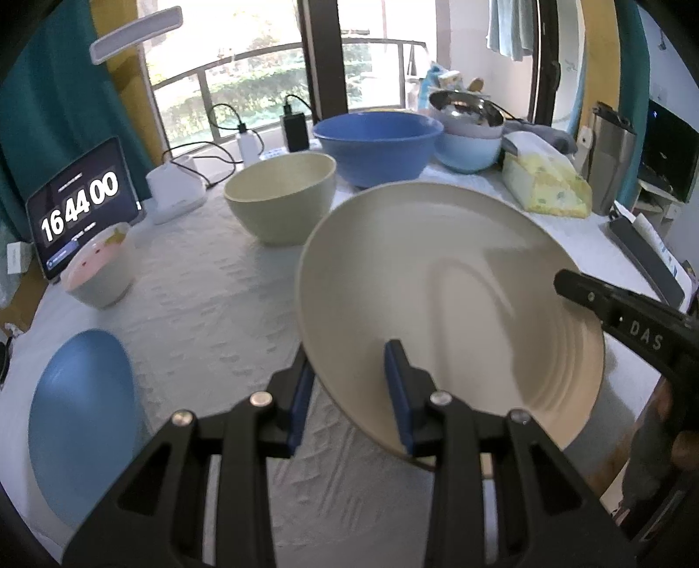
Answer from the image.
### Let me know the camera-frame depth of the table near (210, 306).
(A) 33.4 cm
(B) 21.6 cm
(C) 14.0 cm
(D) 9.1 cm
(B)

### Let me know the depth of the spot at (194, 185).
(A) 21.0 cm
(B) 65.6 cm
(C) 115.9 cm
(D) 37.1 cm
(D)

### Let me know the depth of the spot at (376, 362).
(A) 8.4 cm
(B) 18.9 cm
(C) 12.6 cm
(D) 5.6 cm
(C)

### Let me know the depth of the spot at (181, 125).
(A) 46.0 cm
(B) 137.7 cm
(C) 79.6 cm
(B)

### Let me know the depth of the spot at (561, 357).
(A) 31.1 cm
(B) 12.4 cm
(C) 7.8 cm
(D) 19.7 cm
(B)

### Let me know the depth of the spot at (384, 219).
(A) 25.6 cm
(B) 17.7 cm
(B)

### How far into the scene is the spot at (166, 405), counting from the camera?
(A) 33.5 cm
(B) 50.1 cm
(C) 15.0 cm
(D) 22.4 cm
(C)

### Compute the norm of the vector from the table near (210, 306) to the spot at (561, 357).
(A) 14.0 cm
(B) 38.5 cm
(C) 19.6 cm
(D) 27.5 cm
(D)

